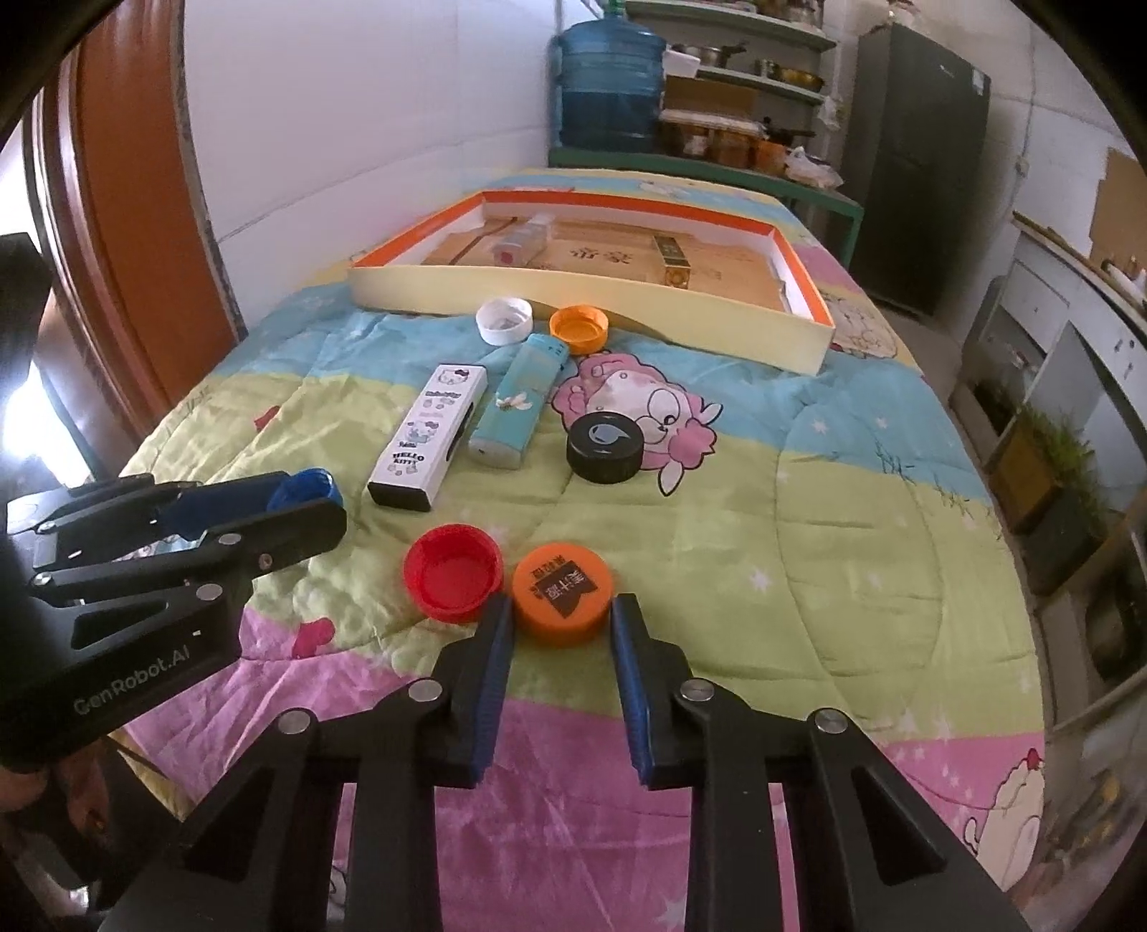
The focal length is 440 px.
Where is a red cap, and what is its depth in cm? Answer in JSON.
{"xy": [453, 571], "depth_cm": 13.6}
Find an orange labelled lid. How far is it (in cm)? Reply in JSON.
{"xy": [563, 591], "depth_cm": 12.2}
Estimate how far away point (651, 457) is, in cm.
17.4
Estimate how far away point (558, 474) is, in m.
0.168
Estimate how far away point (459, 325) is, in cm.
23.8
